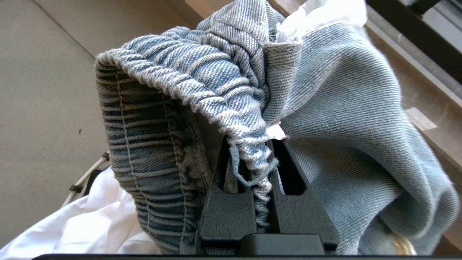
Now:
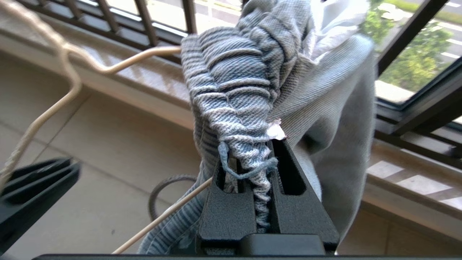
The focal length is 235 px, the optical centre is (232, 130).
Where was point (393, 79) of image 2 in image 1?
out of view
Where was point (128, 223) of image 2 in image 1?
[103, 127]
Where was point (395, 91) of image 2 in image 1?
out of view
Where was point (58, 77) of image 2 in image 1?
out of view
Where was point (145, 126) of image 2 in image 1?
[159, 10]
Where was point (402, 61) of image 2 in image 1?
out of view
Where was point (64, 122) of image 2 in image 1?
out of view
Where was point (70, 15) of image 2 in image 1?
out of view
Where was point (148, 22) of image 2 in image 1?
out of view
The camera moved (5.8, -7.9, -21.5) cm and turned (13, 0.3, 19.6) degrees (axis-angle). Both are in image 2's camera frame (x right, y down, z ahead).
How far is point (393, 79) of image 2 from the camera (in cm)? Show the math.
In image 1: out of view, so can't triangulate
Estimated depth ≈ 47.6 cm
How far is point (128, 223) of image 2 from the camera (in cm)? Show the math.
In image 1: (103, 127)
Lens distortion: small
Corrected for the turn = (103, 127) rotated by (-13, -0.3, -19.6) degrees = (112, 227)
Disparity in x = 112 - 128 = -16 px
Pixels from centre = 112 - 232 = -120 px
Depth = (focal length × move right - pixels from centre × move ahead) / disparity = (235 × 5.8 - (-120) × (-21.5)) / (-16) = (1363 - 2580) / (-16) = -1217 / (-16) = 76.1 cm
